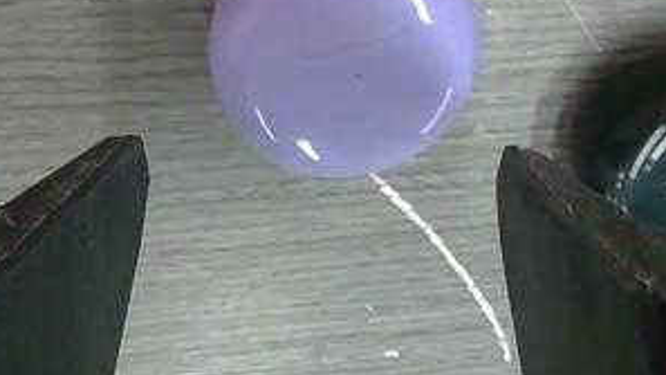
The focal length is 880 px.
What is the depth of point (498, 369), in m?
0.217
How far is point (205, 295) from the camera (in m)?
0.191
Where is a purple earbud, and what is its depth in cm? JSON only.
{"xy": [346, 21], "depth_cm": 14.7}
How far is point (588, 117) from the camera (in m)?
0.189
